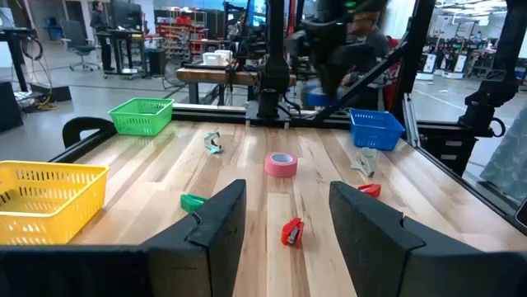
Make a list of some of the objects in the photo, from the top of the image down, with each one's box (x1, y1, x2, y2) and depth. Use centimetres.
computer monitor: [110, 0, 142, 31], 362.7 cm
office chair: [60, 20, 100, 71], 405.3 cm
wooden workbench: [176, 68, 296, 86], 143.6 cm
green plastic basket: [109, 98, 174, 136], 60.5 cm
blue plastic basket: [350, 109, 405, 151], 61.7 cm
wooden workbench: [72, 121, 527, 297], 32.5 cm
pink tape roll: [264, 152, 297, 177], 48.1 cm
yellow plastic basket: [0, 161, 109, 245], 37.3 cm
green clamp: [180, 194, 208, 213], 37.4 cm
red clamp: [281, 218, 305, 248], 33.2 cm

